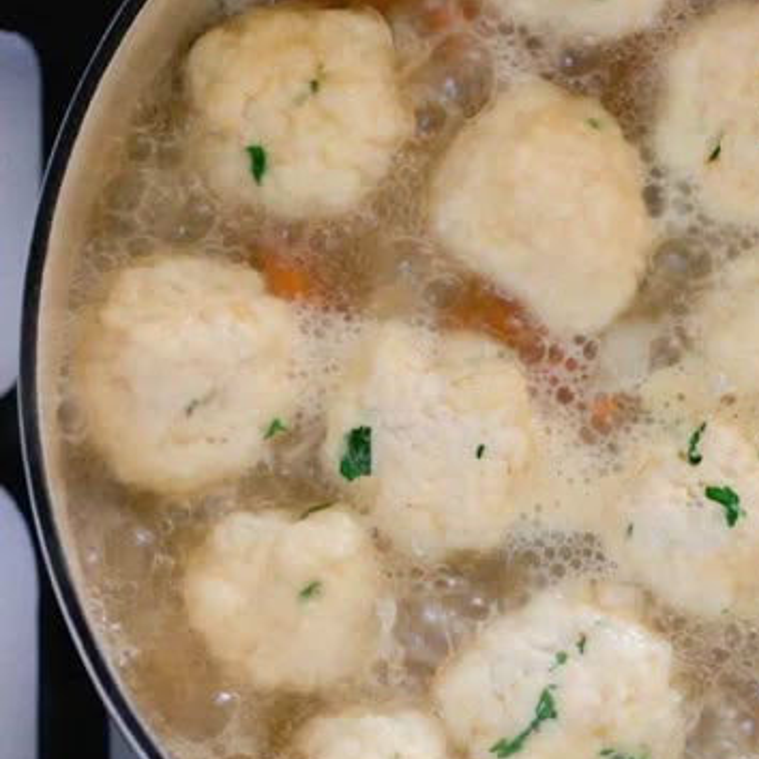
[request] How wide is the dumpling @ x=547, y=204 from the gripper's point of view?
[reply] Looks like 0.054 m.
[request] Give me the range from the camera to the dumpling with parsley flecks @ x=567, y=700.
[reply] About 0.783 m from the camera.
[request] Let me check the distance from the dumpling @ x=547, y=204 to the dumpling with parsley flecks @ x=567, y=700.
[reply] About 0.105 m apart.
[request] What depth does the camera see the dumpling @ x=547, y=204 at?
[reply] Looks like 0.785 m.
